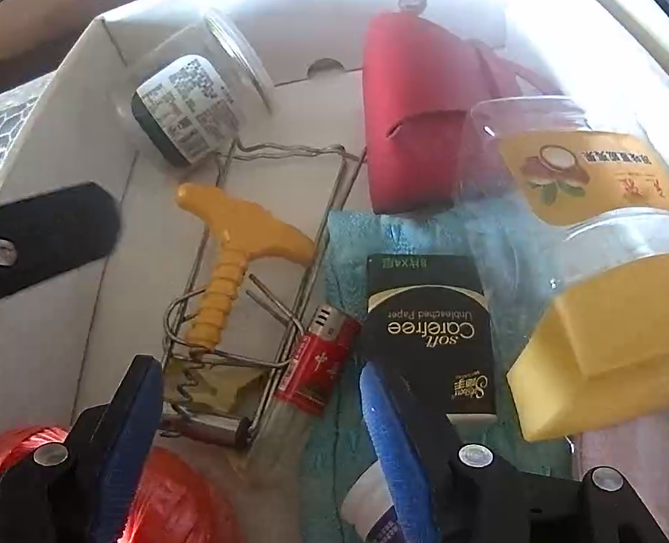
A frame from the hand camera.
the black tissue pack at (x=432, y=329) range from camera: 18 centimeters.
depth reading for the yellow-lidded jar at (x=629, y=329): 11 centimeters.
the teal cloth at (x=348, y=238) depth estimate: 21 centimeters.
